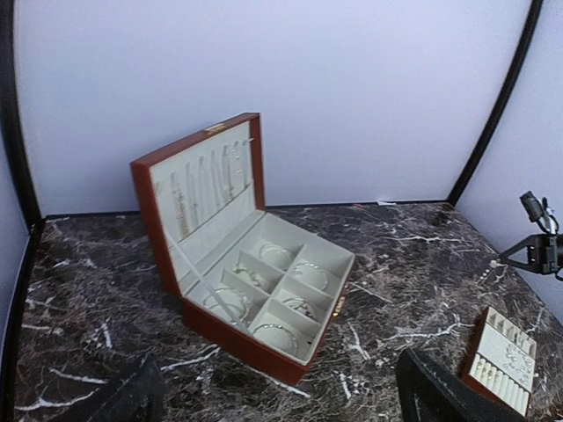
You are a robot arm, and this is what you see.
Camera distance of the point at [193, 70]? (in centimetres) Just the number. 44
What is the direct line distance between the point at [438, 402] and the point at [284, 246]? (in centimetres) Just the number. 47
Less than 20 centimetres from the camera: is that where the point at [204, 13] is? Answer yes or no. No.
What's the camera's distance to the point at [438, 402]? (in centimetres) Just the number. 6
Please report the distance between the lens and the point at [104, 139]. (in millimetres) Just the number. 450
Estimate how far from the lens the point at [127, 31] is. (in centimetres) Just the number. 36
